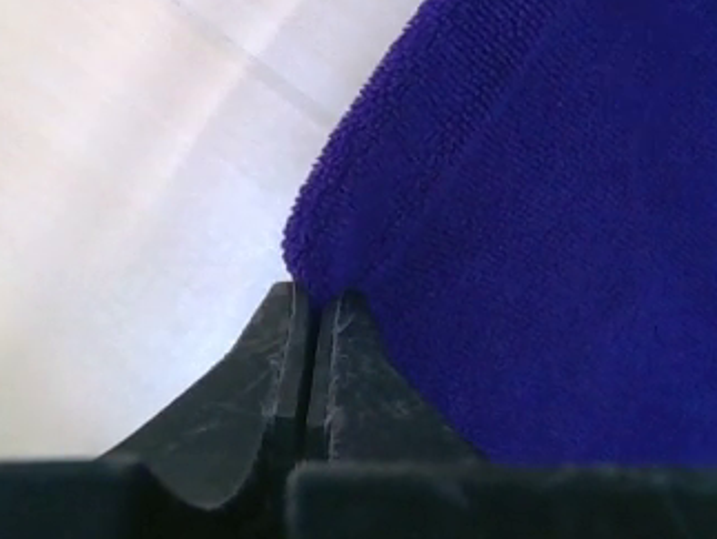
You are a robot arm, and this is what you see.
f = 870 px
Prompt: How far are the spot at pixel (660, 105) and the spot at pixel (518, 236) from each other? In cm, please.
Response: 4.1

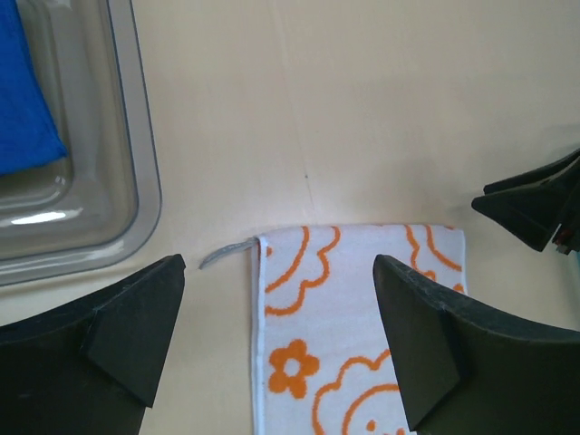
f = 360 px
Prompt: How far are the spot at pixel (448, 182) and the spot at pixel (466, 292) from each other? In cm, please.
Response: 13.2

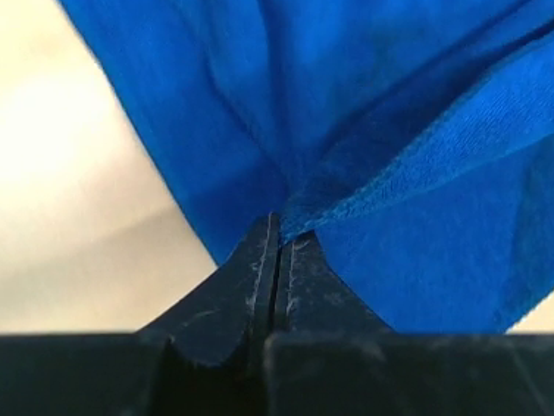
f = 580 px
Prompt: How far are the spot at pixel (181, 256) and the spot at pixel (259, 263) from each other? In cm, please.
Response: 10.5

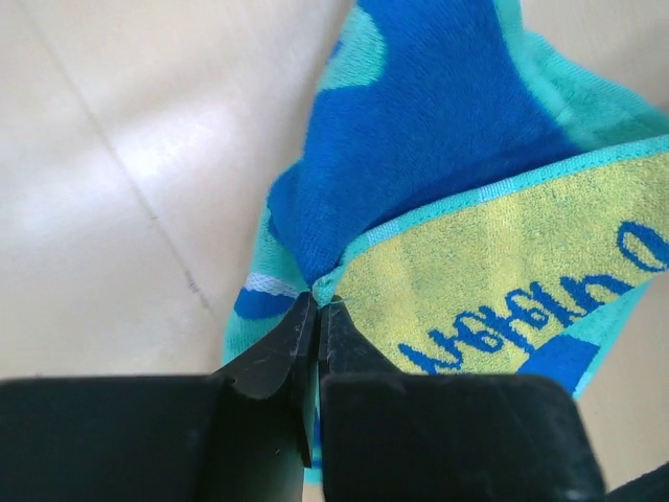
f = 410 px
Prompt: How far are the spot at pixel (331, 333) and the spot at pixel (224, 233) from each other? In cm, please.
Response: 10.1

